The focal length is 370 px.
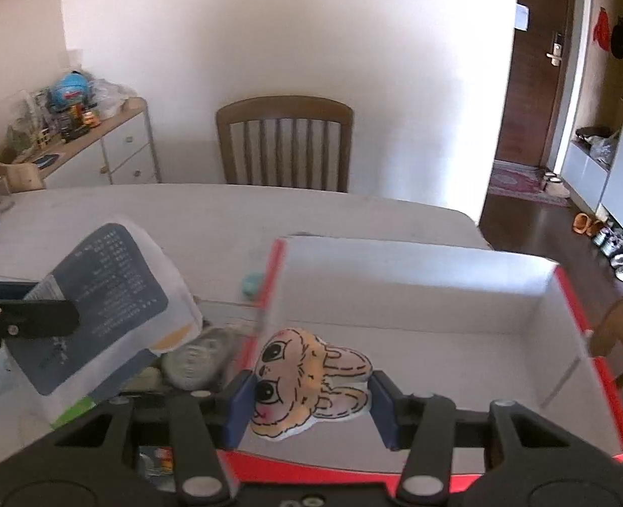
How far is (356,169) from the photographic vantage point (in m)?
1.325

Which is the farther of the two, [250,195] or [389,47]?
[389,47]

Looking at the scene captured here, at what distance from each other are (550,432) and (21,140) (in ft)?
4.330

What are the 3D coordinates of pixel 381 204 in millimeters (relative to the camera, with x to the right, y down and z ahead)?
(115, -82, 613)

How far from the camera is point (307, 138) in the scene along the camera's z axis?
1215 millimetres

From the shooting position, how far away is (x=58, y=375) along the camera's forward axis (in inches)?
6.12

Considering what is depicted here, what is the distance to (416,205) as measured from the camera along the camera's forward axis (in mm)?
611

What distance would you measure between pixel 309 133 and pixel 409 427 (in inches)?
47.33

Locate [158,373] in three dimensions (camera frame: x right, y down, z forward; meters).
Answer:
(-0.144, 0.109, 0.316)

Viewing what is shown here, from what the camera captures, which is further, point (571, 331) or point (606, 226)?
point (606, 226)

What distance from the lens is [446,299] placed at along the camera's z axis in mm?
360

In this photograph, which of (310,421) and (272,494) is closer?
(272,494)

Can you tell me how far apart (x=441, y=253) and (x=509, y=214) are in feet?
6.931

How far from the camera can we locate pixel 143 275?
0.604 ft

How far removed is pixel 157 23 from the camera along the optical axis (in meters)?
1.050

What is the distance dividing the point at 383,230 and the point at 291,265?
23.4 centimetres

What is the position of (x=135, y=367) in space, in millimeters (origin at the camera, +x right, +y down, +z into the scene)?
(-96, 60, 179)

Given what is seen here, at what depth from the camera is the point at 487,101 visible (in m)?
1.098

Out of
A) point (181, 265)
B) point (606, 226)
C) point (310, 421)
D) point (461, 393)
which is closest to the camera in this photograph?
point (310, 421)

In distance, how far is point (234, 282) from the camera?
18.06 inches

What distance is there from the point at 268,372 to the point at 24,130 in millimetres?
1249

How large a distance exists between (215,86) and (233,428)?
130.3 cm

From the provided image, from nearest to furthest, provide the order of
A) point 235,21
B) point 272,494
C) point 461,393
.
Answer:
point 272,494
point 461,393
point 235,21
